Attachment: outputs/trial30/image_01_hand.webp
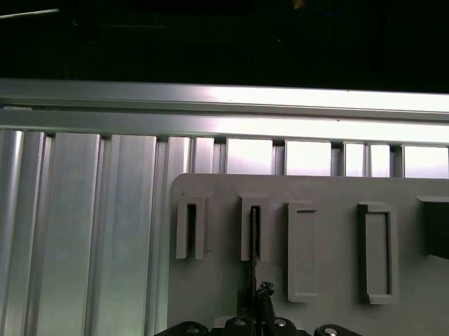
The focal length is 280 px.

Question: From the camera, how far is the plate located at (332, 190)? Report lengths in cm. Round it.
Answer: 18 centimeters

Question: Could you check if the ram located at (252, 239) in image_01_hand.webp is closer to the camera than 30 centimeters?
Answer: yes

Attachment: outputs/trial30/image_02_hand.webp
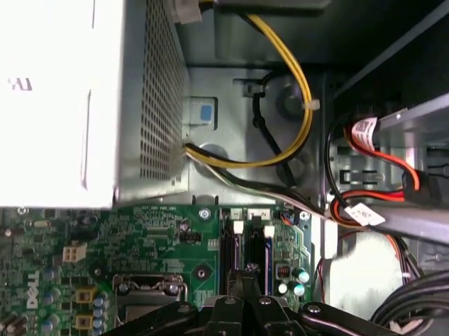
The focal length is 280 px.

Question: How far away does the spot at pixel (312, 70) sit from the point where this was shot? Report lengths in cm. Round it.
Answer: 22 centimeters

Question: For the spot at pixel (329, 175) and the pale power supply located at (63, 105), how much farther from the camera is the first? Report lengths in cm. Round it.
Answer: 8 centimeters

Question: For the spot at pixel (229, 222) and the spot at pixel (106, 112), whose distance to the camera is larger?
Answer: the spot at pixel (229, 222)

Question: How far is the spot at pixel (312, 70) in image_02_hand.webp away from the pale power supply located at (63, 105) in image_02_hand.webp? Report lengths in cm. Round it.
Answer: 20 centimeters

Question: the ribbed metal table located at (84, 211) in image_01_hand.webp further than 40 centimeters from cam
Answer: no

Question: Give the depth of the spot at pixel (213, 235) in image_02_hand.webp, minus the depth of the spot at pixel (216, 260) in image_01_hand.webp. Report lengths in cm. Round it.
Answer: 3 centimeters

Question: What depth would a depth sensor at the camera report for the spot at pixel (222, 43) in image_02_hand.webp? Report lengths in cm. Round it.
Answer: 18 centimeters

